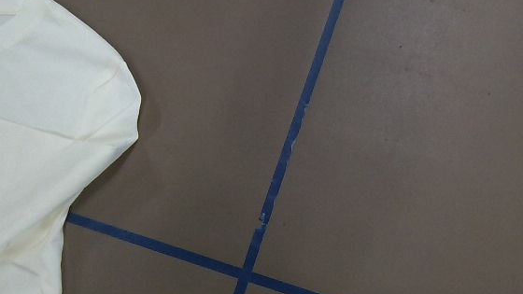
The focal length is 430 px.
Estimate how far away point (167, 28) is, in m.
0.45
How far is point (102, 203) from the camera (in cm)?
42.6
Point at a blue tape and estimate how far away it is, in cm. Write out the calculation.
Location: (76, 219)
Endpoints: (67, 216), (239, 273)
Size in pixels = sqrt((239 - 67)^2 + (273 - 216)^2) = 181 px
Actual size: about 17.9 cm
Depth = focal length * actual size / size in pixels = 430 * 17.9 / 181 = 42.5 cm
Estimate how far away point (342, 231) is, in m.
0.42
